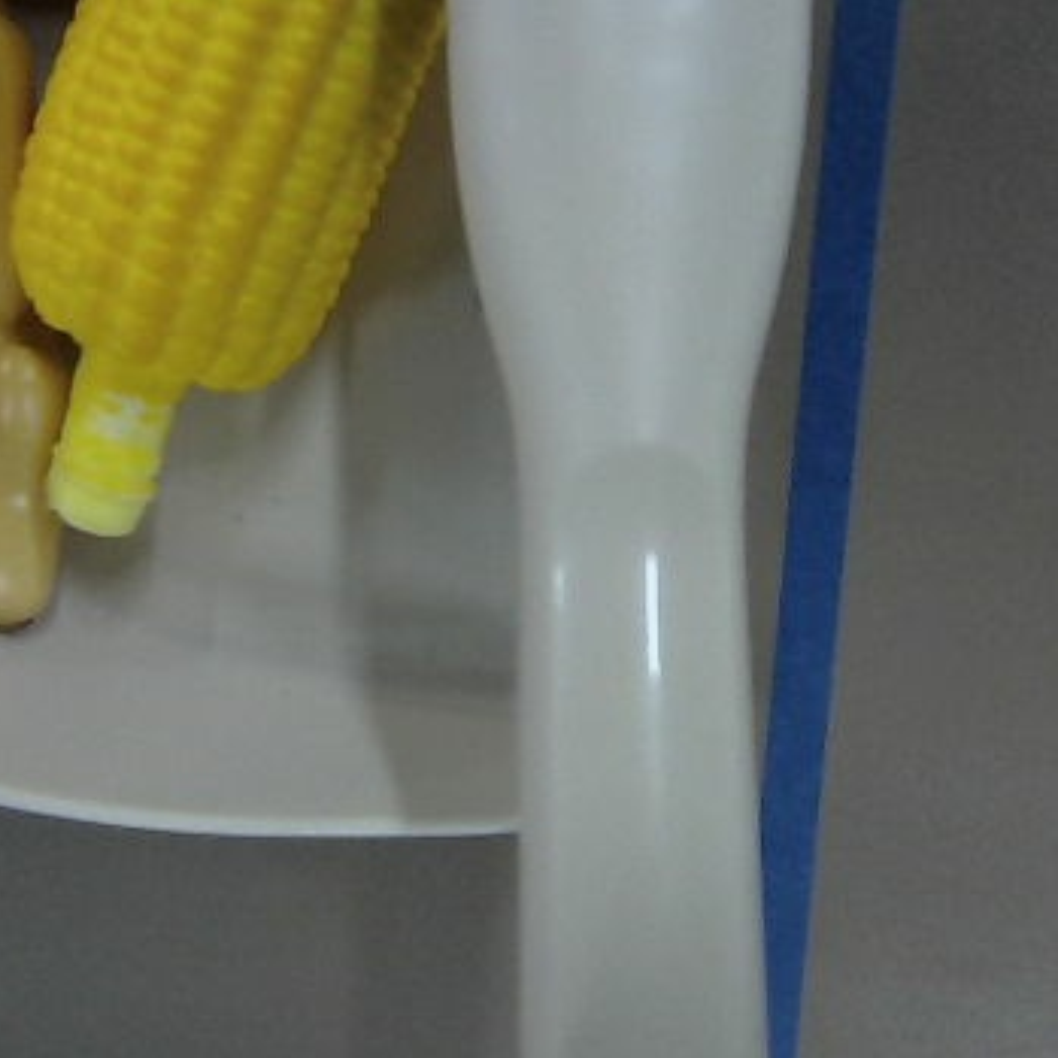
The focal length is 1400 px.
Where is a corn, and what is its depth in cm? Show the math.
Location: (256, 25)
Opposite edges: (64, 46), (388, 166)
Size in the image = √((388 − 64)² + (166 − 46)²) = 346 px
Physical size ≈ 4.8 cm
Depth = focal length × physical size ÷ size in the image = 1400 × 4.8 ÷ 346 = 19.4 cm
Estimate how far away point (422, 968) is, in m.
0.256
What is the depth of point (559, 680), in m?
0.134
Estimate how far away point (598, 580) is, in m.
0.133
